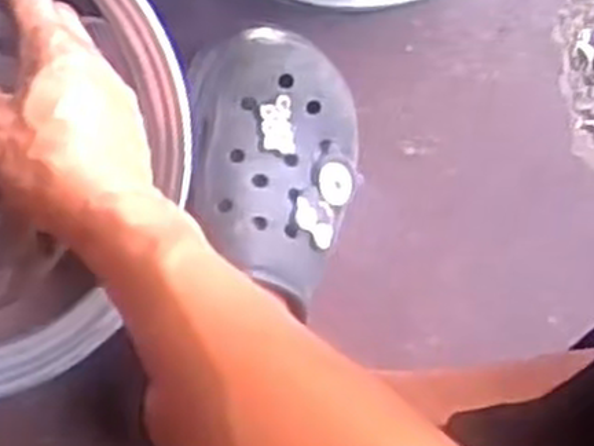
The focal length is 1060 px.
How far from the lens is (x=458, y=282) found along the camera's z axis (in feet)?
2.11

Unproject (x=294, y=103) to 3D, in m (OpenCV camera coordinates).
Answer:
(-0.001, -0.062, 0.553)

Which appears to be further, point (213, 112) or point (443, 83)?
point (443, 83)

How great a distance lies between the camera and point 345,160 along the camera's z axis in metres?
0.57

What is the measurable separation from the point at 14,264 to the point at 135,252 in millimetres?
126

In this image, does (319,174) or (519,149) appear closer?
(319,174)

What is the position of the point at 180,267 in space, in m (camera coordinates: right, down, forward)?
(-0.043, 0.017, 0.393)

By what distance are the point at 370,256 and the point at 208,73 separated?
0.15 m

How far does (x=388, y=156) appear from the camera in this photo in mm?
635

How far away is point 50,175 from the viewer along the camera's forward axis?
1.430 ft

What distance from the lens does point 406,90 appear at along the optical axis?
633 mm

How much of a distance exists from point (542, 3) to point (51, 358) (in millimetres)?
357

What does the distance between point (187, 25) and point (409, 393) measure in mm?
279

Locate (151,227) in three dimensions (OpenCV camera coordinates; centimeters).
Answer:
(-5.7, 0.2, 41.2)

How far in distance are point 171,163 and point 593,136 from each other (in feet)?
0.88

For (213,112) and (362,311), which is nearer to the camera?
(213,112)

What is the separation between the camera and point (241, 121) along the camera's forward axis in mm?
546

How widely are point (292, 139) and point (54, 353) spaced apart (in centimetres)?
16.8

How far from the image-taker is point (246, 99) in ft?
1.79

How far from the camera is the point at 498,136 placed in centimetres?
64.7

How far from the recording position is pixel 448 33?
2.089ft
